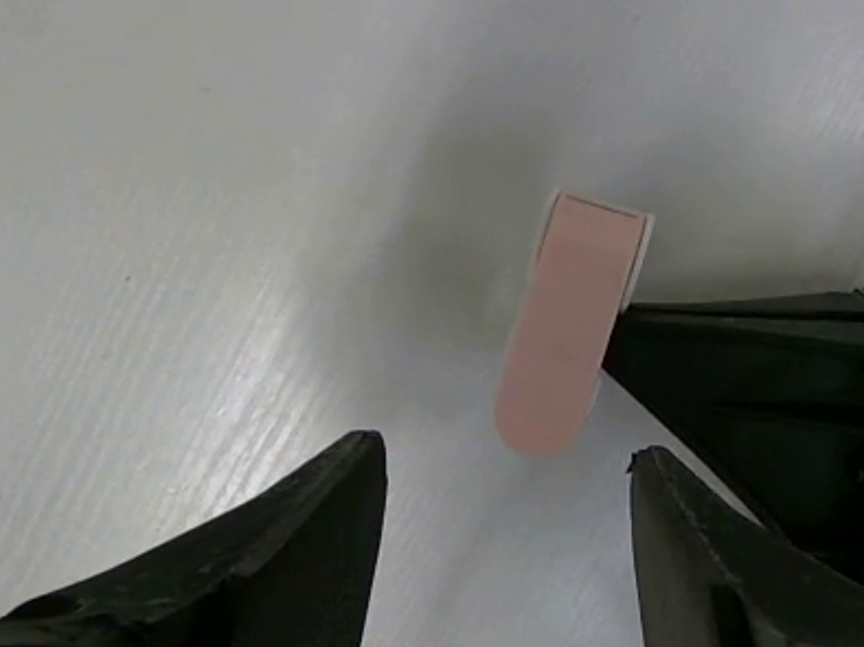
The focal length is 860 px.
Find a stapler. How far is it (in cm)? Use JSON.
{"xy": [571, 321], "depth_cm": 20.4}
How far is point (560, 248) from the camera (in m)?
0.20
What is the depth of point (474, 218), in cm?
27.9
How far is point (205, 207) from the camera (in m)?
0.26
